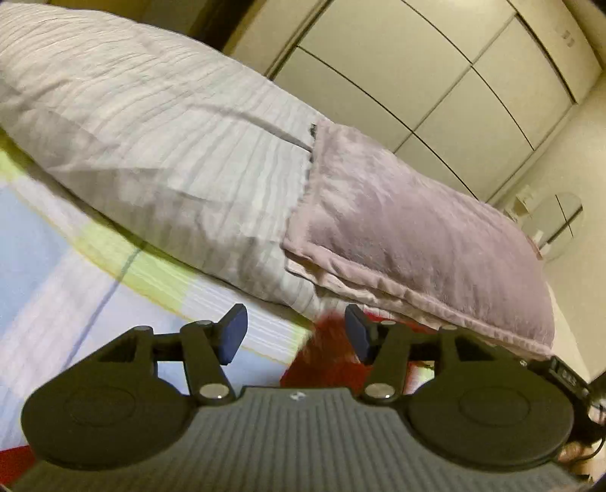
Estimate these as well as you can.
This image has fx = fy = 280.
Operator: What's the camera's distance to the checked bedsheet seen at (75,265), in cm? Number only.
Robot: 23.9
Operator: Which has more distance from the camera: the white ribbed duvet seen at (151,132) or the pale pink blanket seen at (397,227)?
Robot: pale pink blanket
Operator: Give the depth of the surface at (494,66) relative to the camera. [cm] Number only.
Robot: 121.8
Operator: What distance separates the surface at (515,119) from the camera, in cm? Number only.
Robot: 139.1
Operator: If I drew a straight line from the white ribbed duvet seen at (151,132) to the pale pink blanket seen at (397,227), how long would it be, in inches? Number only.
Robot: 14.6
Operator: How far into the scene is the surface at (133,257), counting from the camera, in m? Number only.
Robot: 0.293
